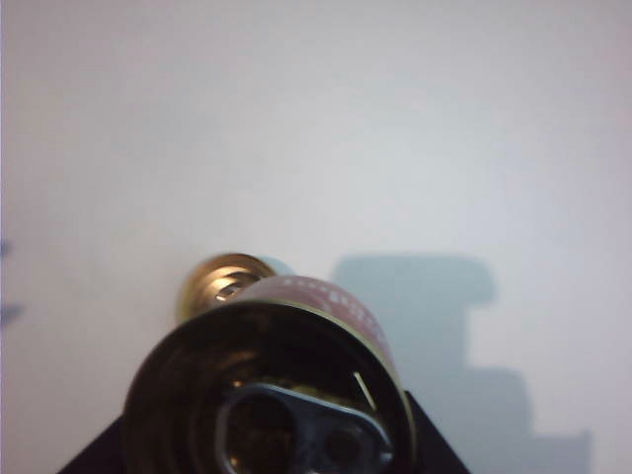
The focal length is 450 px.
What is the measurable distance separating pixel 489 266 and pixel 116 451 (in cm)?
20.5

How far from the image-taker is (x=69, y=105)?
302 mm

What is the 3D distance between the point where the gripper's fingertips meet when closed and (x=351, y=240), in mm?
163

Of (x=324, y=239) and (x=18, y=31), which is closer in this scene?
(x=324, y=239)

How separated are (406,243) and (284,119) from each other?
0.108 meters

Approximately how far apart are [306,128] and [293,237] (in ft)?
0.227

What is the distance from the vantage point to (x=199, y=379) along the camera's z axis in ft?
0.270

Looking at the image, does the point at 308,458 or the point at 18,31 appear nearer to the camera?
the point at 308,458

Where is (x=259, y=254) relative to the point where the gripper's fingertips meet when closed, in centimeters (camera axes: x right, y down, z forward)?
(-2.7, -2.6, 16.2)

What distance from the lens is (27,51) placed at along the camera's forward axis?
1.047ft

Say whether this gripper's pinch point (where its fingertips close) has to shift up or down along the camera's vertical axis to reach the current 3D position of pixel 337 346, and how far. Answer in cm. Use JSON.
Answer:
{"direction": "up", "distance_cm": 1.7}

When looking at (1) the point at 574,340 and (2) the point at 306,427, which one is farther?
(1) the point at 574,340

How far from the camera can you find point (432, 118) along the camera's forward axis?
267 mm

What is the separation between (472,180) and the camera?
0.833 ft

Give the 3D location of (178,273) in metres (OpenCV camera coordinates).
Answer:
(-0.083, 0.022, 0.260)

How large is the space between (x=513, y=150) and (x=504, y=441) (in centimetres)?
15.4

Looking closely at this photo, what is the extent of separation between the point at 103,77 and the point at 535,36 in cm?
27.9

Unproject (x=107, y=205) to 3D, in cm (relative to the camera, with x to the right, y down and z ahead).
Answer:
(-13.2, -1.8, 27.8)

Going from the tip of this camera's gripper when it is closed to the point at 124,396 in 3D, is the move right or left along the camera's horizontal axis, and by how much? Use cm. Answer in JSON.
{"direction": "left", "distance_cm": 9.8}

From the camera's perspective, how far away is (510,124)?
10.22 inches

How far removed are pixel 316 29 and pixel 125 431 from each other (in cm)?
27.5

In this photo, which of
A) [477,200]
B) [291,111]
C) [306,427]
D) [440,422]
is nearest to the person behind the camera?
[306,427]

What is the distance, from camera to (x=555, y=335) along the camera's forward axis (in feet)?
0.746

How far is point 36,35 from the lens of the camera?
32.2cm

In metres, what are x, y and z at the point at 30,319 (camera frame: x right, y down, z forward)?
(-0.170, 0.049, 0.263)

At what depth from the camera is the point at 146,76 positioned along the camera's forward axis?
0.985 feet

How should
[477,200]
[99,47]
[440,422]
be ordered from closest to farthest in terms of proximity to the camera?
[440,422] < [477,200] < [99,47]
